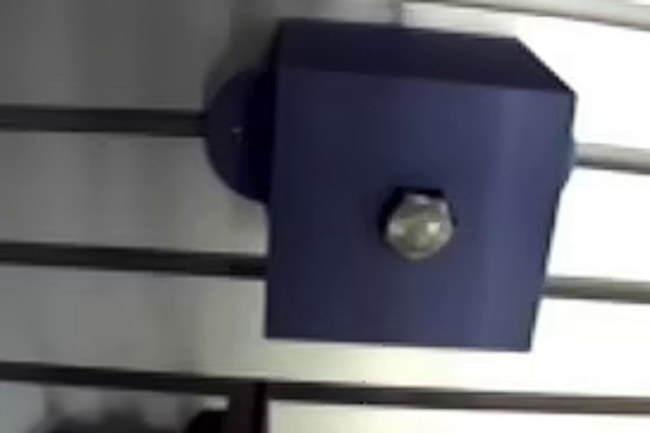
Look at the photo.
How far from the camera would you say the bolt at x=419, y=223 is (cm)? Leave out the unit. 22.7
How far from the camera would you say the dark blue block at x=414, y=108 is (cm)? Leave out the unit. 21.8
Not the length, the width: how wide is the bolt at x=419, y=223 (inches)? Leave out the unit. 0.7
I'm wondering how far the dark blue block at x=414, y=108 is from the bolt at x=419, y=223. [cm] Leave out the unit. 2.9
